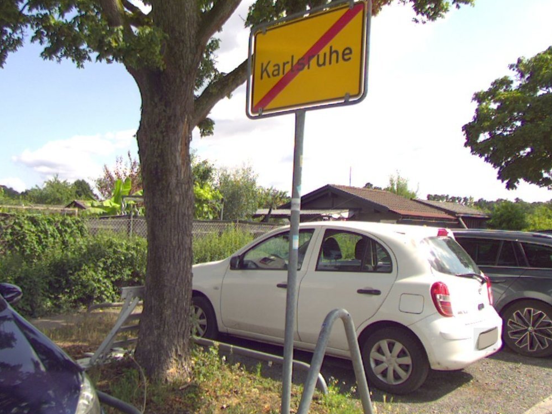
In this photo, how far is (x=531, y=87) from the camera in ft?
53.1

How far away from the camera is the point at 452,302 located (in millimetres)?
5214

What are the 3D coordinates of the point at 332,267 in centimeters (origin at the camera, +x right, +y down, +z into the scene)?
(56, 61, 590)

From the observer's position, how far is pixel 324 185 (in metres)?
23.5

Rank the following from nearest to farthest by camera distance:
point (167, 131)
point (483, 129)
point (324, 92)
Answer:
point (324, 92)
point (167, 131)
point (483, 129)

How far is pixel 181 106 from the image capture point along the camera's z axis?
4.46 meters

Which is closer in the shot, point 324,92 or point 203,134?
point 324,92

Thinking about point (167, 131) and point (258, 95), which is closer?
point (258, 95)

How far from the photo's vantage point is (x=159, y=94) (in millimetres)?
4454

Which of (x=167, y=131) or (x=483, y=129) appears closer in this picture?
(x=167, y=131)

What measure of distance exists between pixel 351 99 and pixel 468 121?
14.1 meters

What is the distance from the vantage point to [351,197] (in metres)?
23.4

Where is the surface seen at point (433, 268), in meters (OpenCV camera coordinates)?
(1.39, 0.54, 5.32)

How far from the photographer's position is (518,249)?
764 centimetres

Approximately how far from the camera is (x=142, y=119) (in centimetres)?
455

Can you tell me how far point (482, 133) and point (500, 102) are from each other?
91 centimetres

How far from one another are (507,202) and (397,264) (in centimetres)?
2637

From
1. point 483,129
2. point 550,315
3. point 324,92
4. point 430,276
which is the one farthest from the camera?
point 483,129

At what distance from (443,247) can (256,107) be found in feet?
7.53

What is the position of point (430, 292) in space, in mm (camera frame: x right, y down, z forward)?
(1341, 734, 5189)

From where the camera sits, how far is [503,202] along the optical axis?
30.0 metres

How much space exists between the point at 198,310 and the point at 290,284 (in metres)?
1.32

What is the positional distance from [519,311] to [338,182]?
16.7 m
